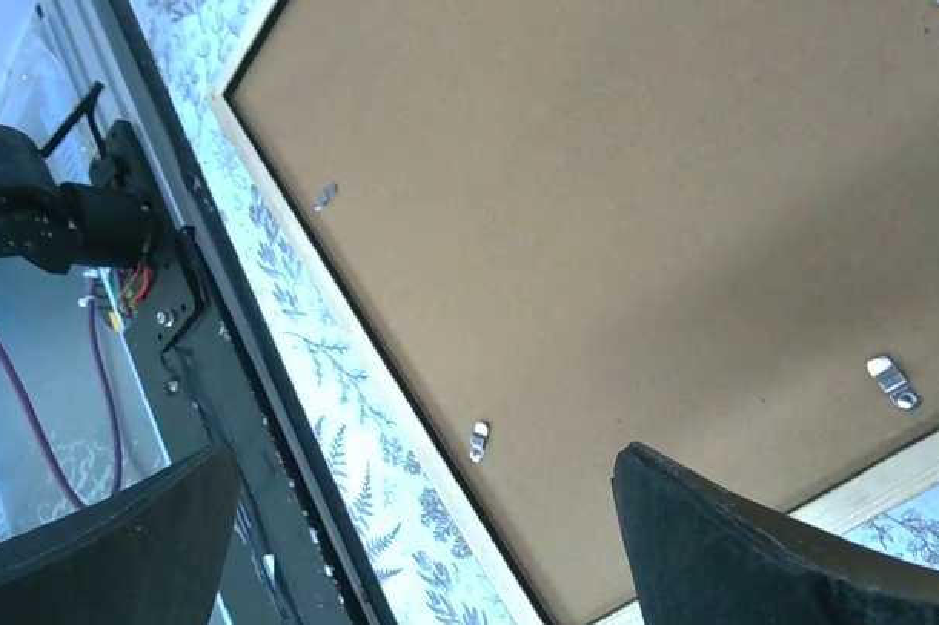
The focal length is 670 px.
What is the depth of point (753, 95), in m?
0.274
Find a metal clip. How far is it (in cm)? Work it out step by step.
Position in the image: (884, 372)
Endpoints: (873, 358), (914, 408)
Size in pixels = sqrt((914 - 873)^2 + (408 - 358)^2) = 65 px
Actual size: about 2.3 cm
Depth = focal length * actual size / size in pixels = 670 * 2.3 / 65 = 23.7 cm
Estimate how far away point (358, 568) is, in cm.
42.7
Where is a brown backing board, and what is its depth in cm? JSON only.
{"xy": [704, 200], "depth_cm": 28.7}
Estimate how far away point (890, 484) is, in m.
0.246
